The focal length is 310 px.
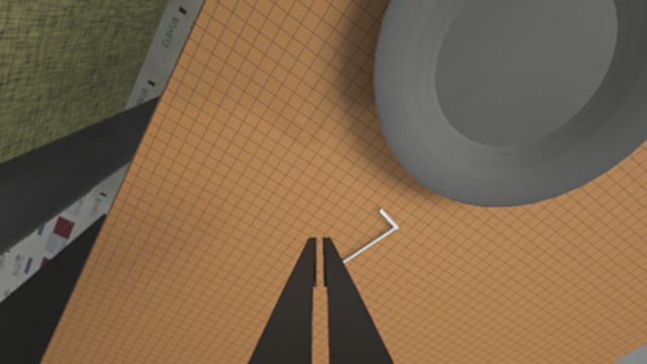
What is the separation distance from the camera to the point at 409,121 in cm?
21.2

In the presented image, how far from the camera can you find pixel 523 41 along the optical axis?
0.198m

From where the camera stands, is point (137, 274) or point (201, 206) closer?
point (201, 206)

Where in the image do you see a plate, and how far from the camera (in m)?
(512, 94), 0.213 m

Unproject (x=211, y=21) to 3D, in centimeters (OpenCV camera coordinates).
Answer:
(-7.0, -10.1, 19.7)

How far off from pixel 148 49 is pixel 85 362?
2.837ft

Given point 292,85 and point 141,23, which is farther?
point 141,23

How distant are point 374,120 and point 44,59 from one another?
676 millimetres

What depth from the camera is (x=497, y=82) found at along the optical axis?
0.687 feet

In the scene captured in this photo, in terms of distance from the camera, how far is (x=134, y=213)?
260 millimetres

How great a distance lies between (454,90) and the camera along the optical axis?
0.212m

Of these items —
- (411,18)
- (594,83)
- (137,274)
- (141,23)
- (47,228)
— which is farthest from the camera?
(47,228)

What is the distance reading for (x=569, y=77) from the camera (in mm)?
208

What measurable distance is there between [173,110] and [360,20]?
0.142 m

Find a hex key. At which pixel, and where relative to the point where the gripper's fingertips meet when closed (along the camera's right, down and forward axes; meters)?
[376,239], offset (0.048, 0.016, 0.087)

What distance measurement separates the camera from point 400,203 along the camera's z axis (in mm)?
256

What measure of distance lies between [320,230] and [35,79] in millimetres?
663

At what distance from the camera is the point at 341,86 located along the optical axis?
21.4 centimetres

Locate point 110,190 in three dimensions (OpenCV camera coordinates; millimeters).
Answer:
(-778, 31, 1142)
